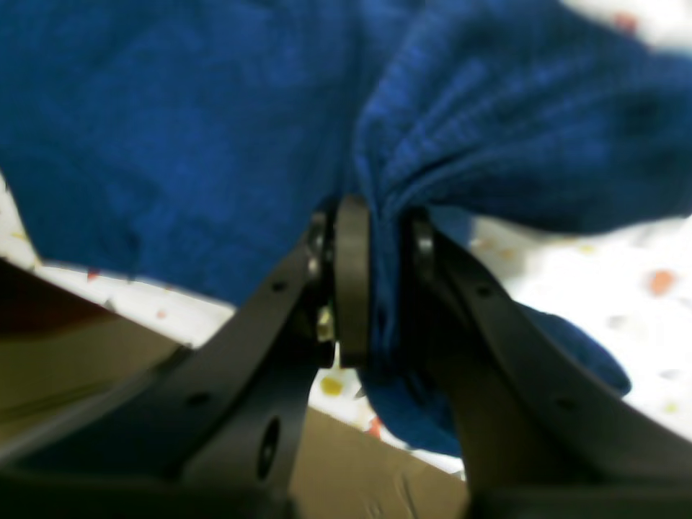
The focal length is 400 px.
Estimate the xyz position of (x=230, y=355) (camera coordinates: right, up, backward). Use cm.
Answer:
(-1.9, -1.6, -6.7)

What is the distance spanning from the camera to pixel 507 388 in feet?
0.193

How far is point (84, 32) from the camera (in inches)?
8.24

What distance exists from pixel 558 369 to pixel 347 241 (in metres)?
0.050

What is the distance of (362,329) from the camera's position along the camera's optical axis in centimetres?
9.3

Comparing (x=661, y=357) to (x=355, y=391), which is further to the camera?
(x=355, y=391)

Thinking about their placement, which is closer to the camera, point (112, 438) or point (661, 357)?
point (112, 438)

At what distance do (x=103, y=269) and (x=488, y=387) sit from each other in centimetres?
26.4

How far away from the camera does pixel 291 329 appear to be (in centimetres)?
7.9

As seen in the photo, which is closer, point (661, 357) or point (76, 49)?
point (661, 357)

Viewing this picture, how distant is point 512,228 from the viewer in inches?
6.94

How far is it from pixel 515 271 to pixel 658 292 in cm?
6.0

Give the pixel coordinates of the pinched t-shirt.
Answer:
(156,137)

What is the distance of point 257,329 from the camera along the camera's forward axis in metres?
0.073

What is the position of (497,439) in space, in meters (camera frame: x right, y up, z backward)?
(0.025, -0.030, -0.064)

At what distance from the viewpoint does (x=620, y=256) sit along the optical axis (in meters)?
0.161

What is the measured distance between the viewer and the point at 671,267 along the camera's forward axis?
0.154 metres

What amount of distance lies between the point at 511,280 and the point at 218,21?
0.188 metres
